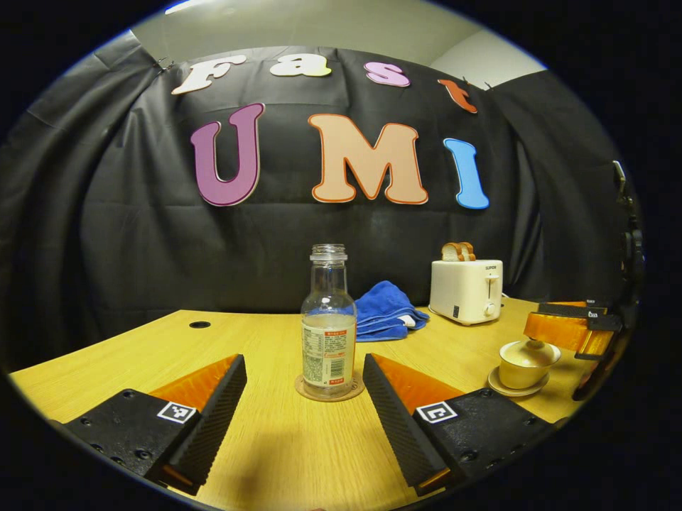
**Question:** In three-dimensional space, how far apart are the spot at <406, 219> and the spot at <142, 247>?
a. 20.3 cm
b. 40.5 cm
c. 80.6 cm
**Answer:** c.

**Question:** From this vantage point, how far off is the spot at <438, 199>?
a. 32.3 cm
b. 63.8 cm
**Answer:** b.

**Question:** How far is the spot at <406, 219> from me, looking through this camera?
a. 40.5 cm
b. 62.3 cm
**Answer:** b.

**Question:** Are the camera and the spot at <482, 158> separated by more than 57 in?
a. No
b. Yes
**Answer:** a.

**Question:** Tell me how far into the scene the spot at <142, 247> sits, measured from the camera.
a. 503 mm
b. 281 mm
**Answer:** a.

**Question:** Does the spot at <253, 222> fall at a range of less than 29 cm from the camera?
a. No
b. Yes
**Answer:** a.

